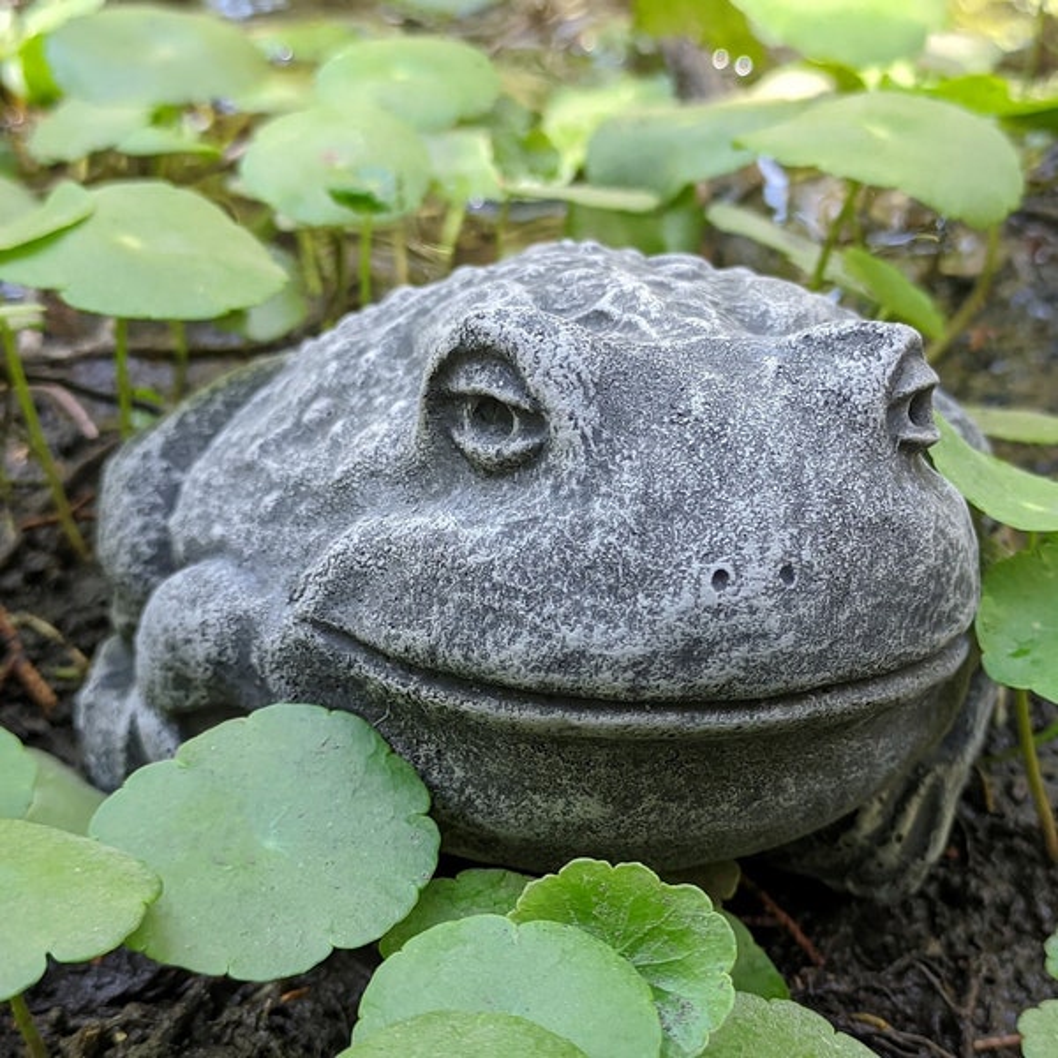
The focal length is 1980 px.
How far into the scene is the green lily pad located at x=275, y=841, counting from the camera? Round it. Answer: 33 cm
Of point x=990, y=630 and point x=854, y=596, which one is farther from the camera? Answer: Point x=990, y=630
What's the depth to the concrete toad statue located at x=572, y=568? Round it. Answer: 31 cm
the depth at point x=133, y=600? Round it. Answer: 41 cm
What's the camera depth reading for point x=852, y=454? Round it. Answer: 32 cm
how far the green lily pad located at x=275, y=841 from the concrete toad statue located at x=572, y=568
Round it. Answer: 7 cm
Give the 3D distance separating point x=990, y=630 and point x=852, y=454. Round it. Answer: 6 cm
